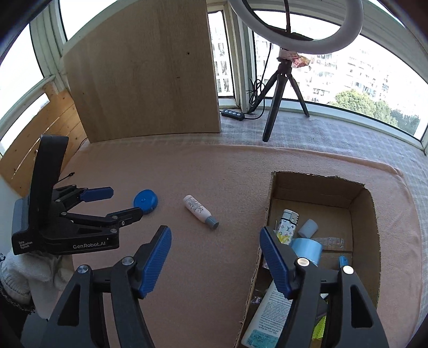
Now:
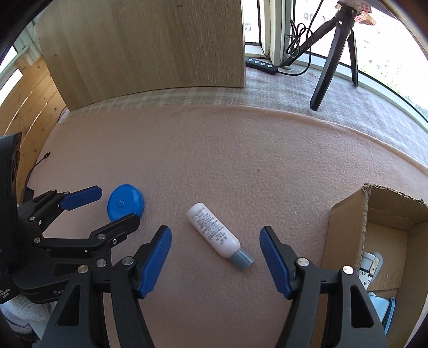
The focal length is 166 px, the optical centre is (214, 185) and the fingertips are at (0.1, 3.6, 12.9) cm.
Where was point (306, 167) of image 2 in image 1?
[253, 175]
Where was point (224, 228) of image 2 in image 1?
[202, 206]
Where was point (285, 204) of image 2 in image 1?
[238, 195]
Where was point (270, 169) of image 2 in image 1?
[230, 178]
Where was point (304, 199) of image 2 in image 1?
[251, 192]
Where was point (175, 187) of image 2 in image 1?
[176, 190]
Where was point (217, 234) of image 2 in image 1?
[198, 208]
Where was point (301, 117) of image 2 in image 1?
[253, 147]
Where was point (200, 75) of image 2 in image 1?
[191, 125]
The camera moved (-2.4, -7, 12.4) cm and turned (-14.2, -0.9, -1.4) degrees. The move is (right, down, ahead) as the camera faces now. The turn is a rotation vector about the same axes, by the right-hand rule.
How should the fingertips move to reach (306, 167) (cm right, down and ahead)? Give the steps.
Match in image 1: (253, 175)
Lens distortion: too large to triangulate
Depth ~ 16.3 cm
Right of the camera ~ 10.1 cm
Down from the camera ~ -2.0 cm
From the fingertips = (right, down, depth) - fingertips = (10.1, -2.0, 16.3) - (0.1, 3.6, 12.9) = (10.0, -5.6, 3.4) cm
Is that point where the fingertips would close? no
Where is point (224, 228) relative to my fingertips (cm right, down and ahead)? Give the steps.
Match in image 1: (202, 206)
Lens distortion: small
With the camera's turn undone = (202, 206) rotated by (14.2, 0.9, 1.4) degrees = (205, 164)
Shift in y = 164 - 228 = -64 px
Pixels from centre = 164 - 185 = -21 px
Depth = (focal length * move down - pixels from centre * move ahead) / shift = (166 * (-7) - (-21) * 12.4) / (-64) = (-1162 - (-260.4)) / (-64) = -901.6 / (-64) = 14.1 cm
Right of the camera = (x - centre x) * depth / focal length = (224 - 214) * 14.1 / 166 = 0.8 cm
Down from the camera = (y - centre y) * depth / focal length = (228 - 185) * 14.1 / 166 = 3.7 cm
From the fingertips = (right, down, depth) - fingertips = (0.8, 3.7, 14.1) - (0.1, 3.6, 12.9) = (0.7, 0.1, 1.2) cm
Is that point where the fingertips would close? maybe
